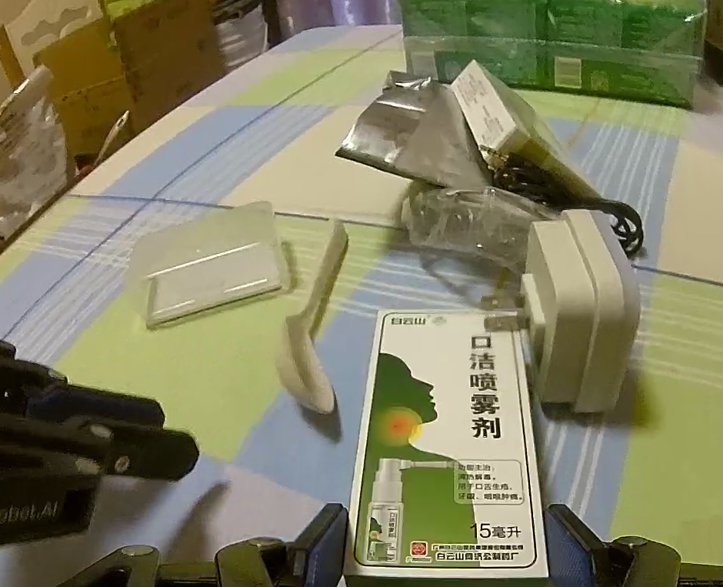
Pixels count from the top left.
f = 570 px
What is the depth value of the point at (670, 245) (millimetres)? 285 mm.
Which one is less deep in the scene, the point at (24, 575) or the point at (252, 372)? The point at (24, 575).
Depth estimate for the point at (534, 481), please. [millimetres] 137 mm.
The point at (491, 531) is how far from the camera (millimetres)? 127 mm.
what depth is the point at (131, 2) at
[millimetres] 1256 mm.
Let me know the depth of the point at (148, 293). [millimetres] 330 mm.
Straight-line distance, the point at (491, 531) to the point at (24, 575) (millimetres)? 196 mm.
